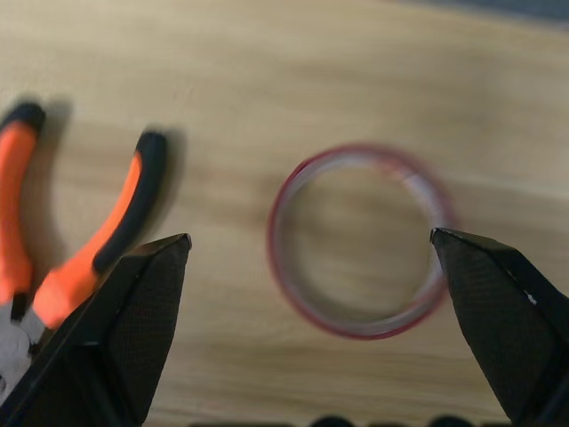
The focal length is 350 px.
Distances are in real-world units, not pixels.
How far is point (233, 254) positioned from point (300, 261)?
3.3 centimetres

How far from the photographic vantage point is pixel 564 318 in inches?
2.44

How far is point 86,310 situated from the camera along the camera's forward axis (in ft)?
0.211

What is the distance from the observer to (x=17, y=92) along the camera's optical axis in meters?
0.183

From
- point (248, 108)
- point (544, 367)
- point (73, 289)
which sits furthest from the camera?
point (248, 108)

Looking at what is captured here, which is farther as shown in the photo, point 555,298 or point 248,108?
point 248,108

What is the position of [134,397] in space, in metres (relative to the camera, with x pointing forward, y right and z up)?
(0.067, -0.028, -0.036)

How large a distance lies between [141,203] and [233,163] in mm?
49

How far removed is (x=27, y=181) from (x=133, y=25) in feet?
0.329

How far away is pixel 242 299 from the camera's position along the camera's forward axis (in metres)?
0.166

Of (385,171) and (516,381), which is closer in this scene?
(516,381)

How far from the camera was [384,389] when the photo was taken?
15.6cm

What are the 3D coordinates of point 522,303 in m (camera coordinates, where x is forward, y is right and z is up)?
(0.068, 0.047, -0.018)

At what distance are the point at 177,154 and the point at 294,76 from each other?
77 millimetres

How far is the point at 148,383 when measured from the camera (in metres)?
0.073

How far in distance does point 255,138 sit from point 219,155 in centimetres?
2.1

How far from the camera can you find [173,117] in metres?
0.183

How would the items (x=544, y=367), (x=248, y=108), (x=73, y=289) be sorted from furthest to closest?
(x=248, y=108) → (x=73, y=289) → (x=544, y=367)

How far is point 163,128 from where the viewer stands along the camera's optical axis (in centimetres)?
18.1

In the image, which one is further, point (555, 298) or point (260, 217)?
point (260, 217)

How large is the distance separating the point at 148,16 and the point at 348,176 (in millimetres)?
141

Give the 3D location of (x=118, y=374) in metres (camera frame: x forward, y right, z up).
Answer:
(0.062, -0.029, -0.029)

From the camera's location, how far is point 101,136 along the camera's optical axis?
0.180 m
